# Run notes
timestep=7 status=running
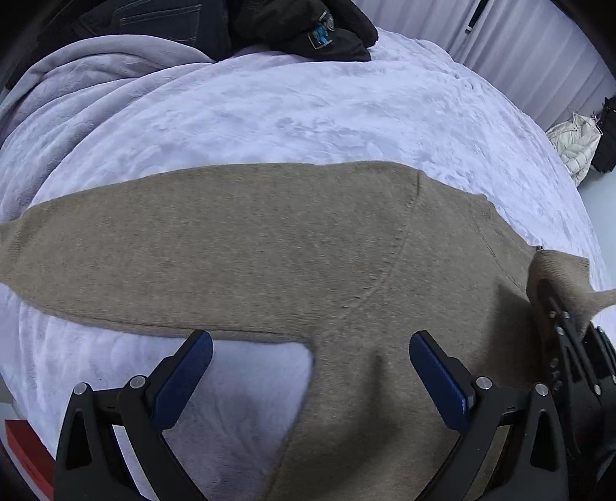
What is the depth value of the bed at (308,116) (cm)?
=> 23.7 cm.
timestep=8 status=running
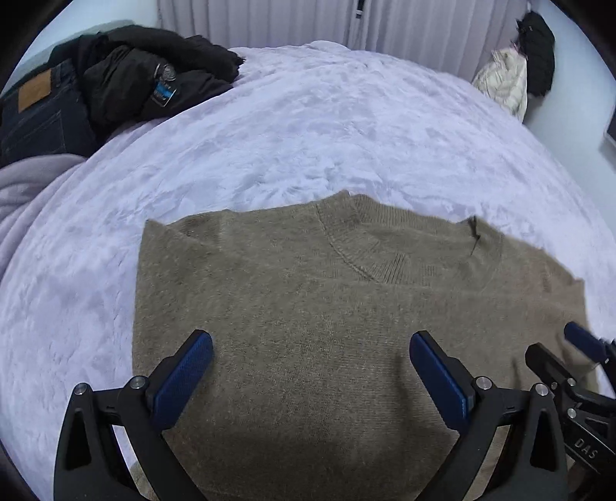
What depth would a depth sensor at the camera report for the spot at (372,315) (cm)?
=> 13.7 cm from the camera.
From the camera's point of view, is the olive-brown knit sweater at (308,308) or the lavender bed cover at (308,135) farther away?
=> I think the lavender bed cover.
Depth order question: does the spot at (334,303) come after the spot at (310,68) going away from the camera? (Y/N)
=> N
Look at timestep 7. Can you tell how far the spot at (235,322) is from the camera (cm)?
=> Maybe 13.3 cm.
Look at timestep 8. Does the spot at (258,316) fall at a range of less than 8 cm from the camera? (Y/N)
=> N
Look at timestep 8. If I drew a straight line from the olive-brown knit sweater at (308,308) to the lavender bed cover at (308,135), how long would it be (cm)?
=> approx 21.1 cm
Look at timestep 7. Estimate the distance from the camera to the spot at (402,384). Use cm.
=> Close to 13.1 cm.
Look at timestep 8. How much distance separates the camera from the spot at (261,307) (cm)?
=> 13.5 cm, roughly.
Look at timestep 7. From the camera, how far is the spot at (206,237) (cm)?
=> 15.2 cm.
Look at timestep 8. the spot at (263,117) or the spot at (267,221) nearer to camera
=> The spot at (267,221) is nearer.
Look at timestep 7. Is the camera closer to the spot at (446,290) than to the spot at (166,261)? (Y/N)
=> N
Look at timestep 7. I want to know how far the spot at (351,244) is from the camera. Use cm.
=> Depth: 16.7 cm.
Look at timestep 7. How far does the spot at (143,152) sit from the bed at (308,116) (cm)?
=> I'd say 18.6 cm.
